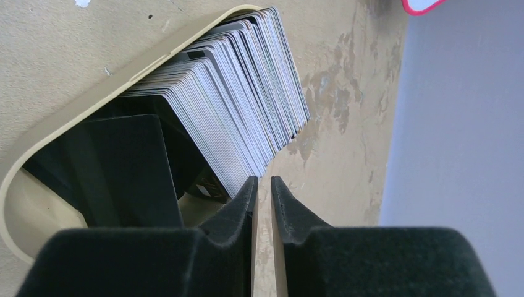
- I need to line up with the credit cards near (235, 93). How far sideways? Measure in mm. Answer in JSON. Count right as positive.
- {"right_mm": -16}
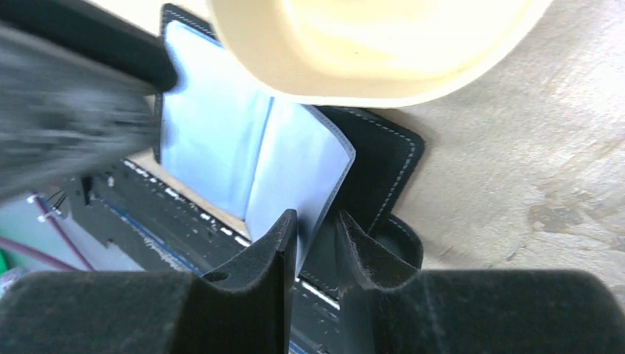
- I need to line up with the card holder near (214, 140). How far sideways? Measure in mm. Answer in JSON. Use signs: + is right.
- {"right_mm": -58}
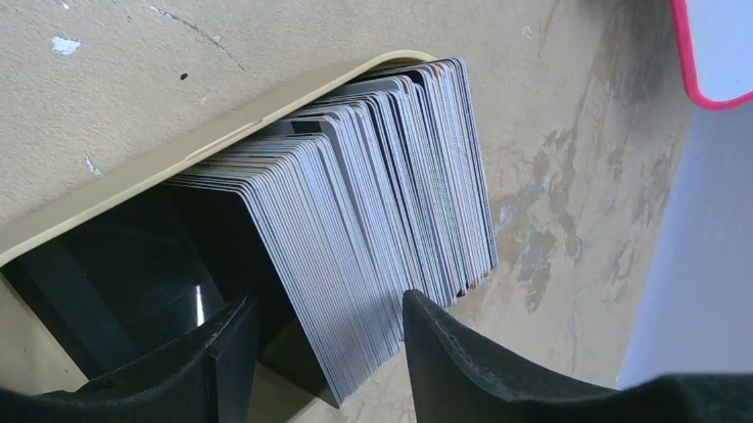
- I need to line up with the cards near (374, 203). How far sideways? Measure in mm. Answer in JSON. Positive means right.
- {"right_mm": 14}
